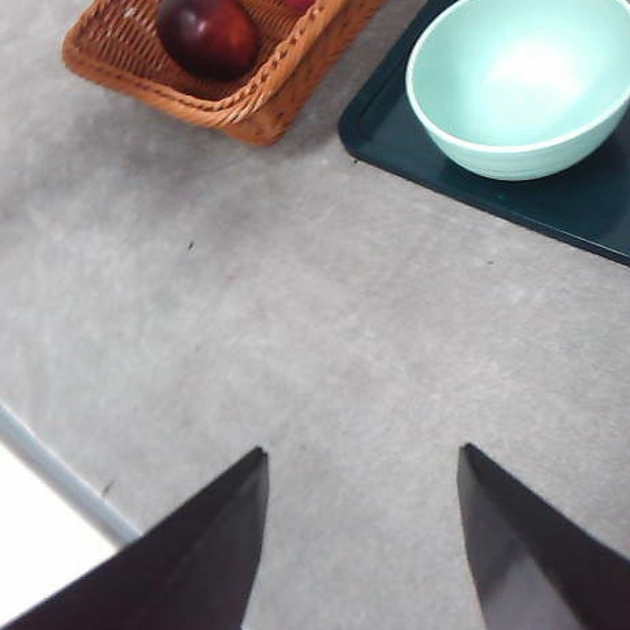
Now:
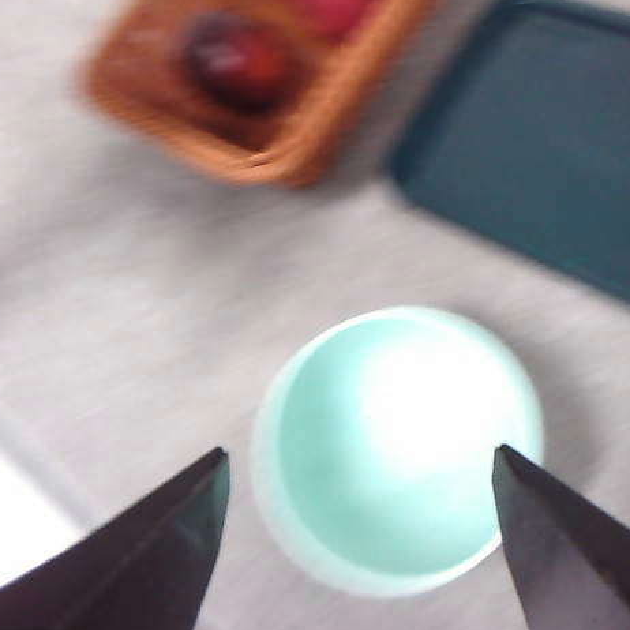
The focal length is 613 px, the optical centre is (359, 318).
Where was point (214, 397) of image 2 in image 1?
[174, 329]
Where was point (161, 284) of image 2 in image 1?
[131, 233]
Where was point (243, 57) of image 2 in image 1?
[211, 22]
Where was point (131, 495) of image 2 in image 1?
[93, 418]
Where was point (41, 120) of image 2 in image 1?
[30, 95]
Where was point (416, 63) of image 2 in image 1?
[371, 37]
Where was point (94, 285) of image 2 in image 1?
[70, 236]
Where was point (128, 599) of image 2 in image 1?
on the gripper
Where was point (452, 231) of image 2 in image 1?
[395, 178]
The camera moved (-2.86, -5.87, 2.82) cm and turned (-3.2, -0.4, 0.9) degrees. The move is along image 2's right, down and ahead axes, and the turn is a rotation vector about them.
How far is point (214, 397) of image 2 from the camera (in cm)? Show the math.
In image 1: (174, 329)
Lens distortion: small
Without the rotation = (174, 329) rotated by (3.2, 0.4, -0.9) degrees = (179, 298)
Shift in y = 298 - 397 = -99 px
Pixels from centre = 298 - 318 = -20 px
Depth = (focal length × move down - pixels from centre × move ahead) / shift = (613 × (-5.87) - (-20) × 2.82) / (-99) = (-3598.31 - (-56.4)) / (-99) = -3541.91 / (-99) = 35.8 cm
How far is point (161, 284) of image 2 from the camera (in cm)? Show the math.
In image 1: (131, 233)
Lens distortion: small
Without the rotation = (131, 233) rotated by (3.2, 0.4, -0.9) degrees = (132, 202)
Shift in y = 202 - 284 = -82 px
Pixels from centre = 202 - 318 = -116 px
Depth = (focal length × move down - pixels from centre × move ahead) / shift = (613 × (-5.87) - (-116) × 2.82) / (-82) = (-3598.31 - (-327.12)) / (-82) = -3271.19 / (-82) = 39.9 cm
